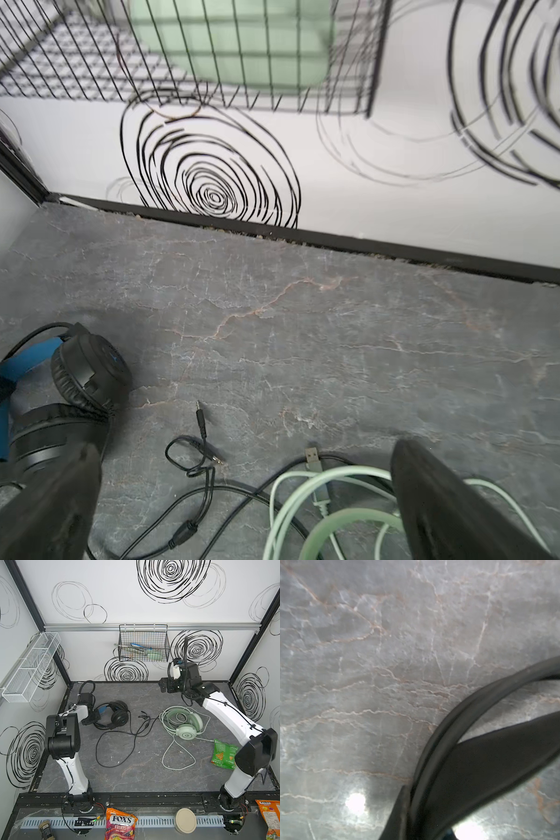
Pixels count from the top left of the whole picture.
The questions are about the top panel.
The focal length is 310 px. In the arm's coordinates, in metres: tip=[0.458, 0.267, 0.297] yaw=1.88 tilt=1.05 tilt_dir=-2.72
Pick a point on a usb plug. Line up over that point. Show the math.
Usb plug: pixel (312, 456)
Where the gripper would land: (294, 484)
Offset right in the image ≈ 0.022 m
Offset up in the image ≈ 0.023 m
Image right, in the arm's axes = (cos(yaw), sin(yaw)) = (cos(1.88), sin(1.88)) = (-0.304, 0.953)
Image up, in the arm's axes = (-sin(yaw), cos(yaw)) = (-0.953, -0.304)
Move = offset right × image right + offset up × image up = 0.022 × (-0.304, 0.953) + 0.023 × (-0.953, -0.304) = (-0.029, 0.014) m
Target = tip + move = (0.458, 0.267) + (-0.029, 0.014) = (0.429, 0.281) m
Distance to move = √((-0.029)² + 0.014²) = 0.032 m
Already lined up (within 0.02 m)? 0.032 ≥ 0.02, so no
